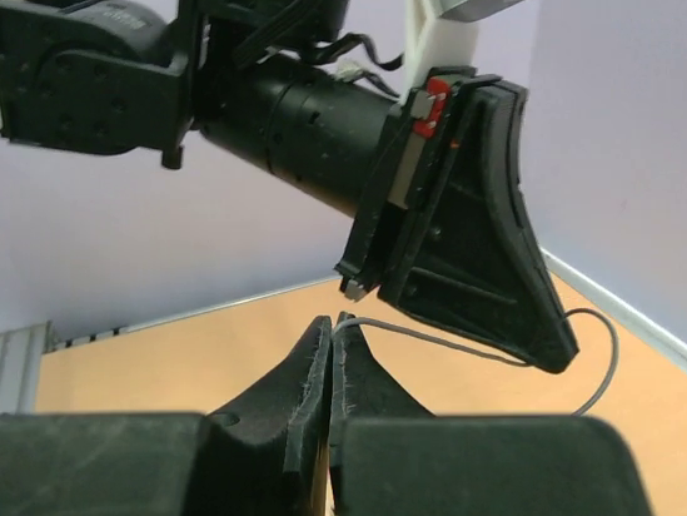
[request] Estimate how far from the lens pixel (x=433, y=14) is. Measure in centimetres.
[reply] 15.9 centimetres
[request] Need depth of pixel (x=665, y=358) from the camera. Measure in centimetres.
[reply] 57.4 centimetres
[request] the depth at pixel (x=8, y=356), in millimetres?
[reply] 614 millimetres
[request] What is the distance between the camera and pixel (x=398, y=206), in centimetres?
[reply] 19.3 centimetres
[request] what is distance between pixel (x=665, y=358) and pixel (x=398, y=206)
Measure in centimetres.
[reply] 54.3 centimetres
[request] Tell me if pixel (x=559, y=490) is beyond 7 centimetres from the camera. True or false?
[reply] false
